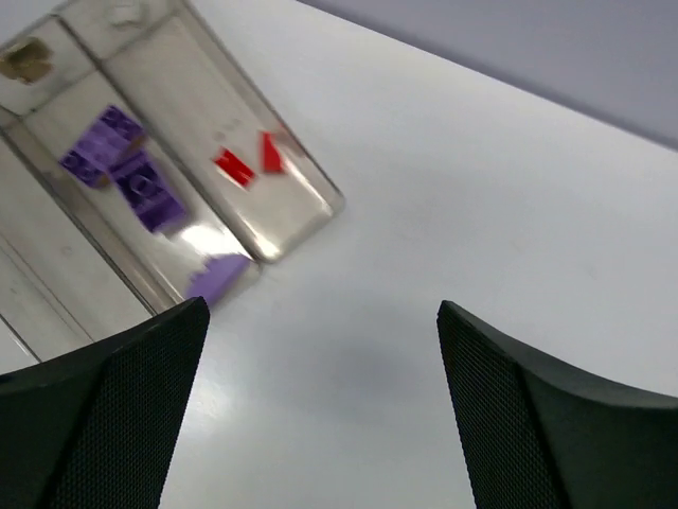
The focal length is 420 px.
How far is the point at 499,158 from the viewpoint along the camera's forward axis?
0.380 meters

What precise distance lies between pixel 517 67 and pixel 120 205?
358 mm

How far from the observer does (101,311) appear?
33.6 centimetres

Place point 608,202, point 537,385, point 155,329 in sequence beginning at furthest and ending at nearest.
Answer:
point 608,202, point 155,329, point 537,385

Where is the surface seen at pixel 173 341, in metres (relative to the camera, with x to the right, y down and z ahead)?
(-0.048, 0.025, 0.121)

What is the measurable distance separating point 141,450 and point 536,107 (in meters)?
0.408

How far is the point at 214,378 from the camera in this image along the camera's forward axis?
0.346 meters

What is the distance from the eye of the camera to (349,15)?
35.7 centimetres

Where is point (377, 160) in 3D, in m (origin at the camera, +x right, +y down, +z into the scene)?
(0.036, -0.086, 0.368)

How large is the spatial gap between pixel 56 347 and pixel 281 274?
189mm

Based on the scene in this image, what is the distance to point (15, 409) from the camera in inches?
2.49

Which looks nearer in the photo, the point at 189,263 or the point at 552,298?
the point at 189,263

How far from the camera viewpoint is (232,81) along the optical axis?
355mm

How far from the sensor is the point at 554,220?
0.386 meters

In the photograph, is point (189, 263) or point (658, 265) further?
point (658, 265)

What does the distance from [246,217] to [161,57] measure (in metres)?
0.154

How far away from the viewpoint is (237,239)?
13.84 inches

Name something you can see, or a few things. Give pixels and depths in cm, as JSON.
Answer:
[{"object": "tray", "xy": [175, 80], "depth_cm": 35.0}]
